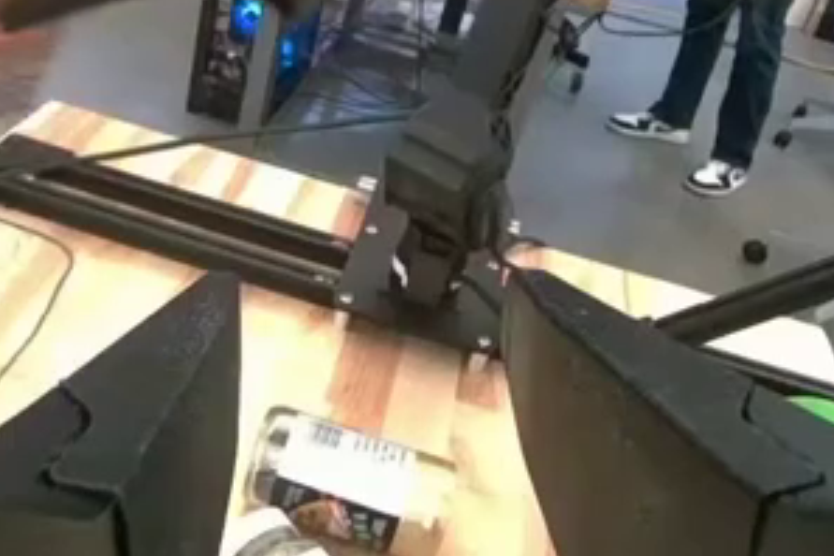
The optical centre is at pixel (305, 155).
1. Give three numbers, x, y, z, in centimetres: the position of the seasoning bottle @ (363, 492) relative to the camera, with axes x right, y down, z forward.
(3.3, 18.5, 49.6)
